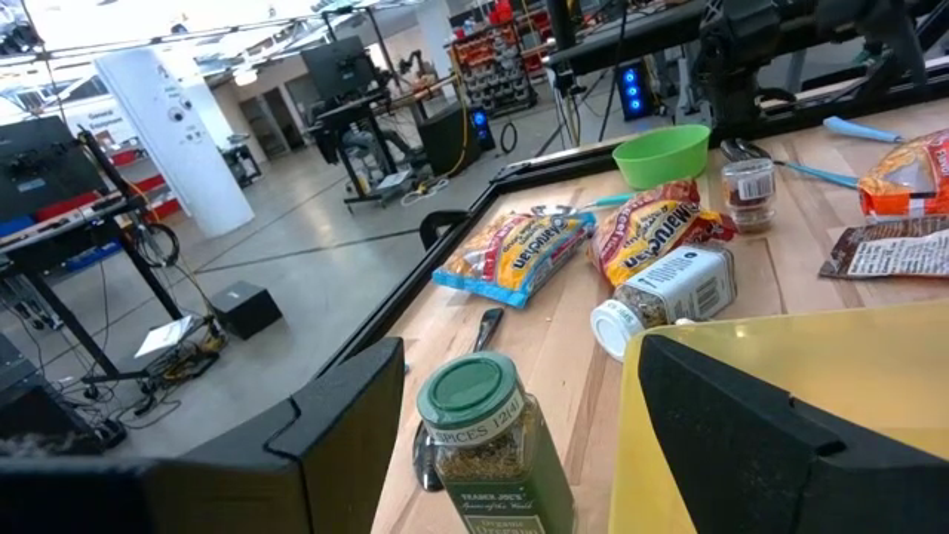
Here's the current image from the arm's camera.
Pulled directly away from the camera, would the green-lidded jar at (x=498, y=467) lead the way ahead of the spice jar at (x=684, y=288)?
no
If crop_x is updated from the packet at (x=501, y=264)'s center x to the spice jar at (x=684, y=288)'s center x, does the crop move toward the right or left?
right
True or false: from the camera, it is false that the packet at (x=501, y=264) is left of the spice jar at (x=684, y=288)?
false
